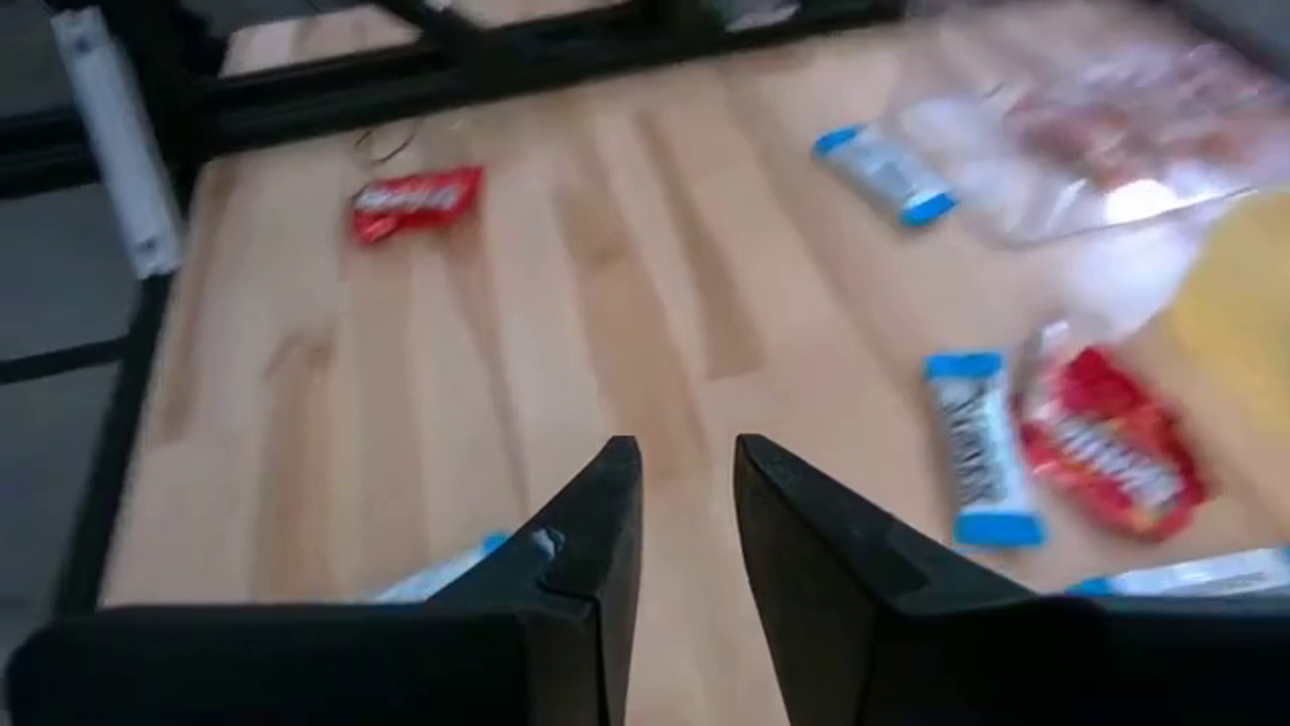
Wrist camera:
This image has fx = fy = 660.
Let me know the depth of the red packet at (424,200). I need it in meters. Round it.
0.41 meters.

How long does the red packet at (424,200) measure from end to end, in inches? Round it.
3 inches.

